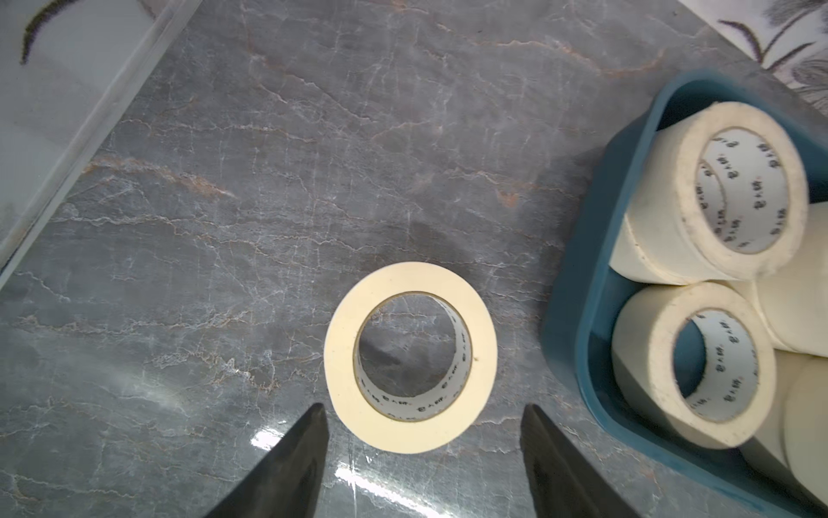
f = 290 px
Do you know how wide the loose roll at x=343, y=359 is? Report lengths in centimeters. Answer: 11.5 cm.
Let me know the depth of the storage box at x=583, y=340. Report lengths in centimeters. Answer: 17.3 cm.
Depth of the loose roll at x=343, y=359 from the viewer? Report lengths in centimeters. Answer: 18.3 cm.
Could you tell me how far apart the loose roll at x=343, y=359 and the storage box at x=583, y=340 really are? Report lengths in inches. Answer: 5.8 in.
